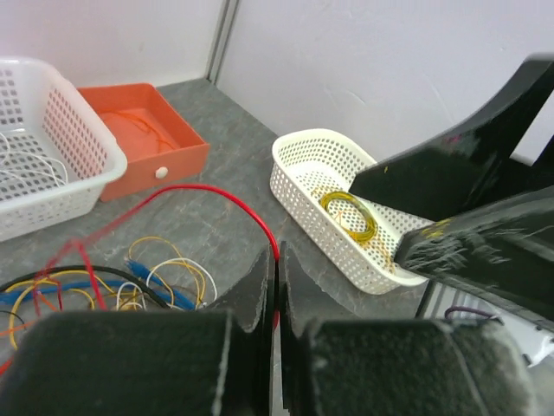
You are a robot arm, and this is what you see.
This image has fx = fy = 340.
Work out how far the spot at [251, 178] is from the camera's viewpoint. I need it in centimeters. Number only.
66
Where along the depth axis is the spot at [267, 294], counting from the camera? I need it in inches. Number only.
4
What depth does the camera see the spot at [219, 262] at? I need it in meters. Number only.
0.51
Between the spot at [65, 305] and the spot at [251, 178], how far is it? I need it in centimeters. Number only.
38
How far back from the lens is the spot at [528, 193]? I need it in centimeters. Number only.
11
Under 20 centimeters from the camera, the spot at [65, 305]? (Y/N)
N
